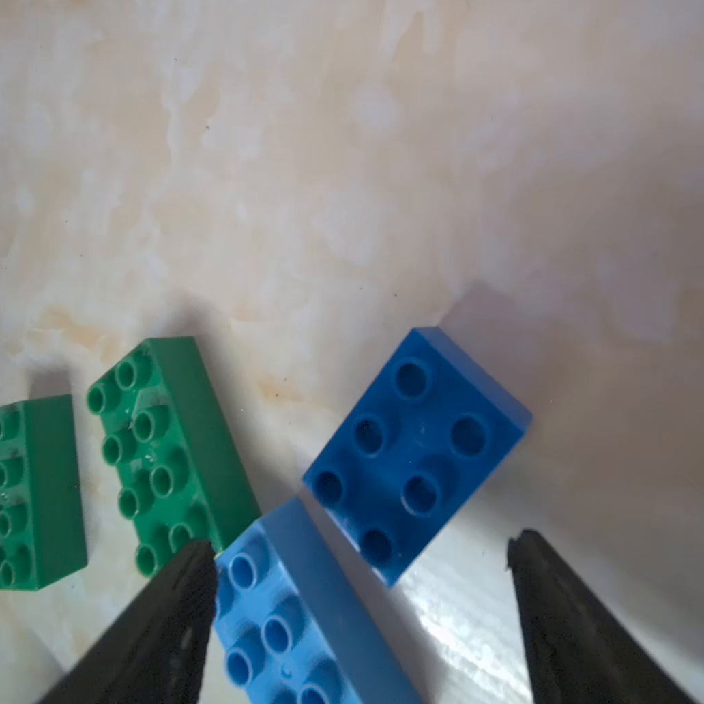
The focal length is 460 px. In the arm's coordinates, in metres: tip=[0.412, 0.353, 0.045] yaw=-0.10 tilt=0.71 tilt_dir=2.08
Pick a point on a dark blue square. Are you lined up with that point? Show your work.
Dark blue square: at (413, 453)
Going straight down, the gripper lands at: (391, 545)
Offset right in the image ≈ 0.005 m
Offset up in the image ≈ 0.020 m
Image right, in the arm's axes = (cos(yaw), sin(yaw)) = (cos(-0.10), sin(-0.10)) = (0.995, -0.100)
Image up, in the arm's axes = (-sin(yaw), cos(yaw)) = (0.100, 0.995)
Move = offset right × image right + offset up × image up = 0.005 × (0.995, -0.100) + 0.020 × (0.100, 0.995) = (0.007, 0.019) m
New position = tip + move = (0.412, 0.353) + (0.007, 0.019) = (0.419, 0.372) m
Length of the move = √(0.007² + 0.019²) = 0.02025 m
Lined up (within 0.02 m)? 0.02025 ≥ 0.02, so no
